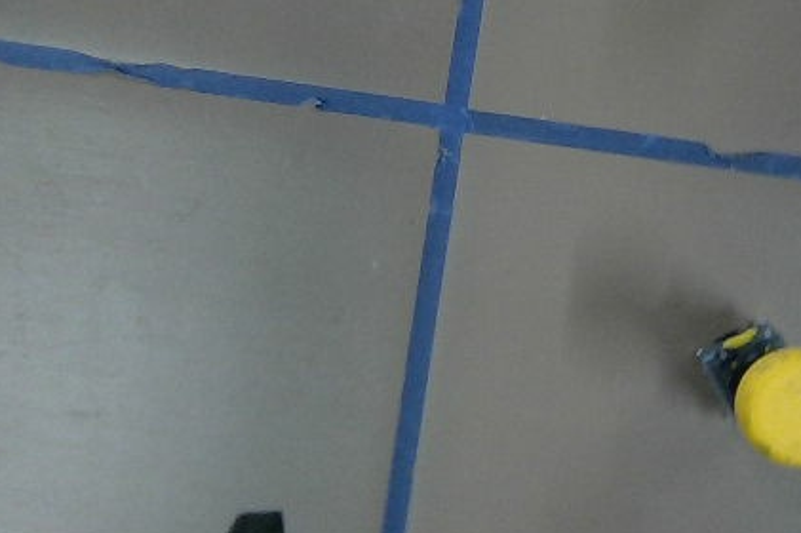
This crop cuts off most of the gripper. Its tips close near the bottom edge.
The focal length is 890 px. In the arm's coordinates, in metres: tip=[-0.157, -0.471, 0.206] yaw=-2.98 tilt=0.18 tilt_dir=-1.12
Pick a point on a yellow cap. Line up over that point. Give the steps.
Yellow cap: at (794, 404)
Where the gripper would land: (541, 377)
Offset right in the picture ≈ 0.082 m
Offset up in the picture ≈ 0.000 m
Picture right, in the arm's axes = (cos(yaw), sin(yaw)) = (cos(-2.98), sin(-2.98)) = (-0.987, -0.161)
Picture up, in the arm's axes = (-sin(yaw), cos(yaw)) = (0.161, -0.987)
Move = offset right · picture right + offset up · picture up = 0.082 · (-0.987, -0.161) + 0.000 · (0.161, -0.987) = (-0.081, -0.013) m
Goal = tip + move = (-0.157, -0.471) + (-0.081, -0.013) = (-0.238, -0.484) m
Distance to move = √((-0.081)² + (-0.013)²) = 0.082 m
Already lined up (within 0.02 m)? 0.082 ≥ 0.02, so no
